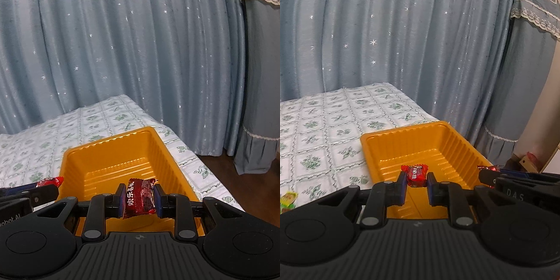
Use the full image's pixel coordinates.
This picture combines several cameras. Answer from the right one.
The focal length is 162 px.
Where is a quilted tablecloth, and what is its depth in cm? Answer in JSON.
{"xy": [314, 133], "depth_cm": 39.2}
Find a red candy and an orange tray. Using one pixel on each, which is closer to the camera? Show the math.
Red candy: at (417, 175), depth ~ 13.1 cm
Orange tray: at (422, 140), depth ~ 38.2 cm
Depths: 13.1 < 38.2
Answer: red candy
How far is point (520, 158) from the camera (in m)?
1.366
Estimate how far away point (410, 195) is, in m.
0.290
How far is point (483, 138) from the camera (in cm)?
133.9
